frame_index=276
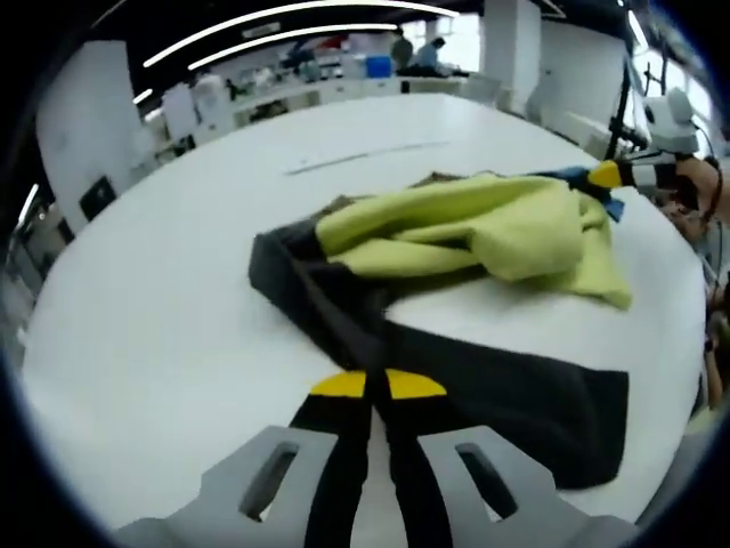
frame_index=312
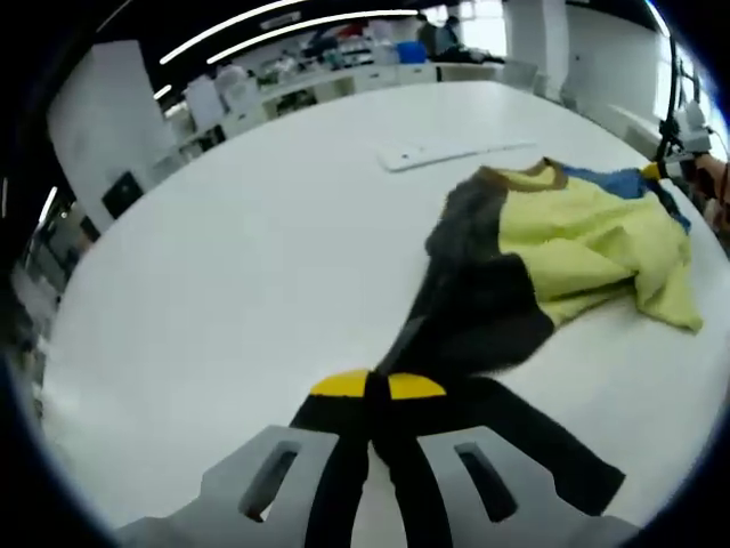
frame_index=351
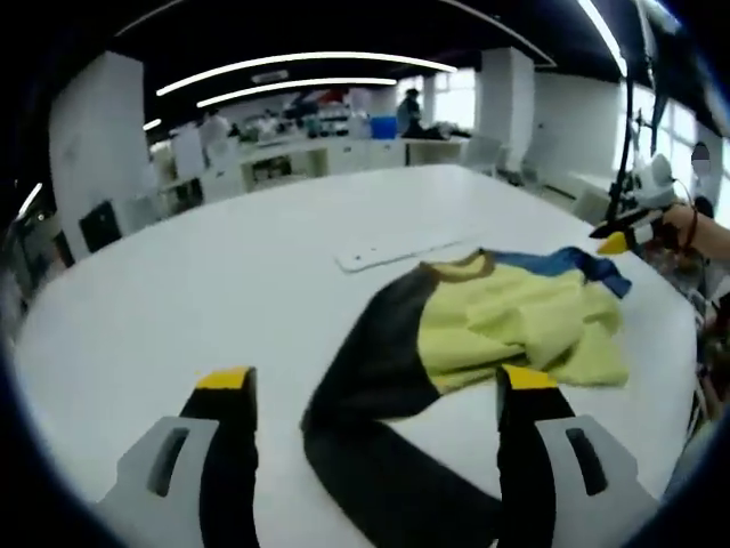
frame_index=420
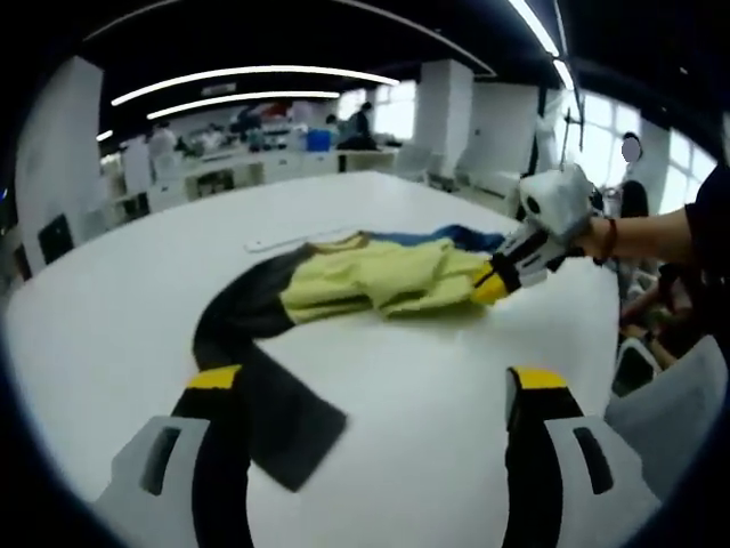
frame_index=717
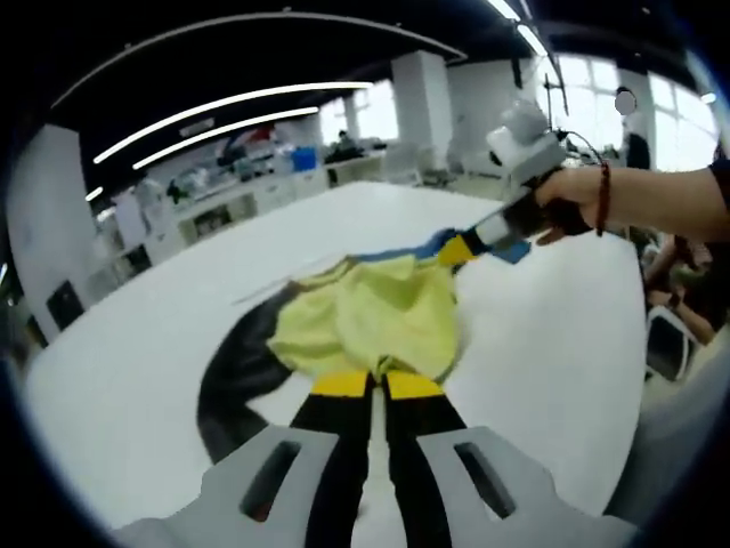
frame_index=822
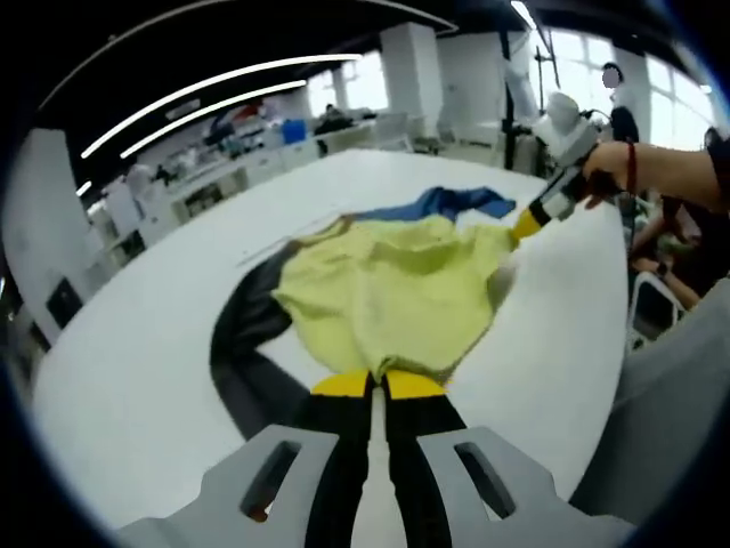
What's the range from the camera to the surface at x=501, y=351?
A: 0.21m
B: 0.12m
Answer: A
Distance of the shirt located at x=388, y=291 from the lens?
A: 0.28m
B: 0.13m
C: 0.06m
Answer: A
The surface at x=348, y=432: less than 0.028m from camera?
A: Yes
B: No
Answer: B
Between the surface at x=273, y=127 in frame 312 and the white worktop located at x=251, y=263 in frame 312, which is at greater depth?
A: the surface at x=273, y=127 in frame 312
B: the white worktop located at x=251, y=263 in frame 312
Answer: A
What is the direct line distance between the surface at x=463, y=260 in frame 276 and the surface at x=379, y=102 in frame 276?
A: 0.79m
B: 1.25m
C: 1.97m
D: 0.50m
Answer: A
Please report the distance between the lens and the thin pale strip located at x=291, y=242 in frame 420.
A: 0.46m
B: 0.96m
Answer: A
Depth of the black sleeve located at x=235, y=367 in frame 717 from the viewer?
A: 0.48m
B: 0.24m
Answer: B
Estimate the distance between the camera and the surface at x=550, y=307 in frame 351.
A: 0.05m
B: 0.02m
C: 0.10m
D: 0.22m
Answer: D
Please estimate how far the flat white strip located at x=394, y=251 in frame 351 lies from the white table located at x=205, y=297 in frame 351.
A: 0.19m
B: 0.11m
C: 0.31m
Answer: C
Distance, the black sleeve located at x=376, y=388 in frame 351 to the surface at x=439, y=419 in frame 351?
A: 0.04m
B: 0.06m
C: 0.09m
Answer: B
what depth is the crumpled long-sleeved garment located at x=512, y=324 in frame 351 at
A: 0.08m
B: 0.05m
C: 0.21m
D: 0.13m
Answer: C
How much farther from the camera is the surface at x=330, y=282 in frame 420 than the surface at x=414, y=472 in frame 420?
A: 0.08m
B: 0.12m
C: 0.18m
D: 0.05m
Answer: C
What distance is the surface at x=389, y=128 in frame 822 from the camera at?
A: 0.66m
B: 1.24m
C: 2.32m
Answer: C
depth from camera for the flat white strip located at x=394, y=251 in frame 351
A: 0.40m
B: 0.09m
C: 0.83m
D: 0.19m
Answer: A
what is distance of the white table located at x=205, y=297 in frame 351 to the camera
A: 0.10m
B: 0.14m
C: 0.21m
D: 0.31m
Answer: D
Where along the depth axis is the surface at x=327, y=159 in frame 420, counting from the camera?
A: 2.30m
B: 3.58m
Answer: A
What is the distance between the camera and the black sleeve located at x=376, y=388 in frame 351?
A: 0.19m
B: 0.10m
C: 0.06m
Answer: A
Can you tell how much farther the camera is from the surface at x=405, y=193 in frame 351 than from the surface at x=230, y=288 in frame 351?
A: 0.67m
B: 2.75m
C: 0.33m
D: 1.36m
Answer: C
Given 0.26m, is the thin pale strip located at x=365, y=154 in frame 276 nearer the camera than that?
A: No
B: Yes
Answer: A
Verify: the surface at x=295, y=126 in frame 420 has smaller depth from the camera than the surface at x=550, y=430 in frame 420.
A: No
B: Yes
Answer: A
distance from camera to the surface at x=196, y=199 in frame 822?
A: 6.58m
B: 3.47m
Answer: B
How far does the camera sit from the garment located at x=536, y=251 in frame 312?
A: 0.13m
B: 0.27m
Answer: A
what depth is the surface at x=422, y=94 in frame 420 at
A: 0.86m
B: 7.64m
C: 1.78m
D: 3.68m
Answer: D
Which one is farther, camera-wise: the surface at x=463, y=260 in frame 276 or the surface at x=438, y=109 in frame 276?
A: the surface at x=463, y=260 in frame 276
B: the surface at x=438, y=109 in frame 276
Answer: B
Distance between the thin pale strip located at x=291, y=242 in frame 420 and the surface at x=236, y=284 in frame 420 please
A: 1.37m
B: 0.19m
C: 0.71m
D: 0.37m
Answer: B
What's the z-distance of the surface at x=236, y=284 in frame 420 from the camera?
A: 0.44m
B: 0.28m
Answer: B
